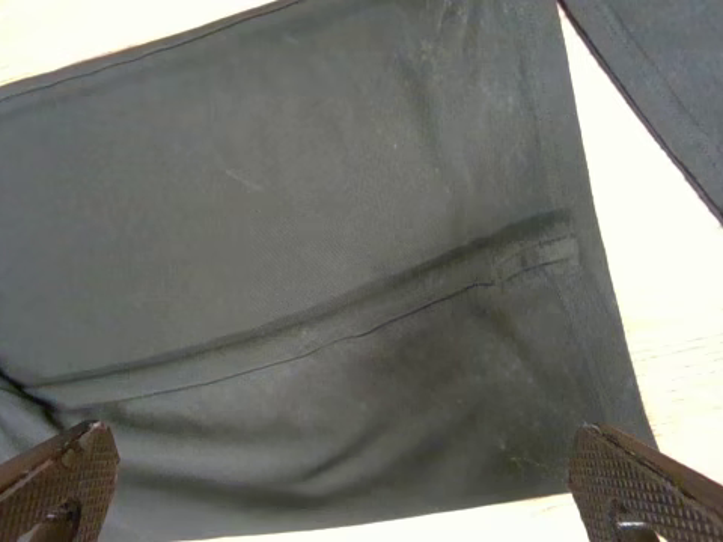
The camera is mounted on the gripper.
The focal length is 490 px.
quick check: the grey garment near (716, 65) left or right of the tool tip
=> Looks like right.
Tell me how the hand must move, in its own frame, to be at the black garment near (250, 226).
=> It's 5.5 cm left, 2.6 cm down and 20.2 cm forward in the gripper's frame.
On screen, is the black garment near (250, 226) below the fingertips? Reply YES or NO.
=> NO.
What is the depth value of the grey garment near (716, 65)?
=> That's 24.3 cm.
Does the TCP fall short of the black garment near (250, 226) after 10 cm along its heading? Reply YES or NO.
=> YES
